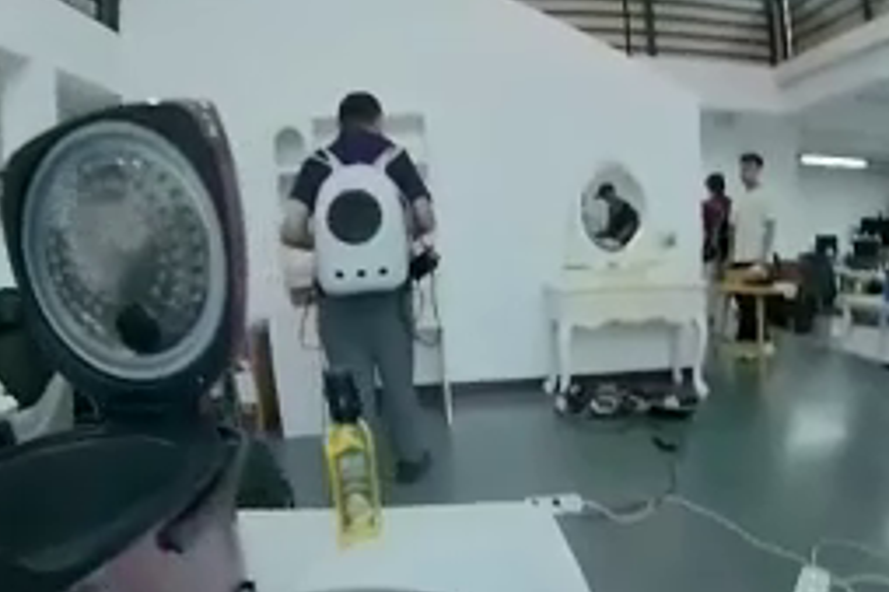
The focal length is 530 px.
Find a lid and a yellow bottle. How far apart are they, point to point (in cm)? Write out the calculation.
Lid: pixel (124, 222), depth ≈ 42.4 cm
Yellow bottle: pixel (348, 453), depth ≈ 54.6 cm
Difference in the image plane ≈ 29.0 cm
Depth difference = 54.6 - 42.4 = 12.2 cm
Distance = √(difference in the image plane² + depth difference²) = √(29.0² + 12.2²) = 31.5 cm
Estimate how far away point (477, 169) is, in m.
3.293
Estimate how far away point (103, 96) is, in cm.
304.5
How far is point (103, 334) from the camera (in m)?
0.461
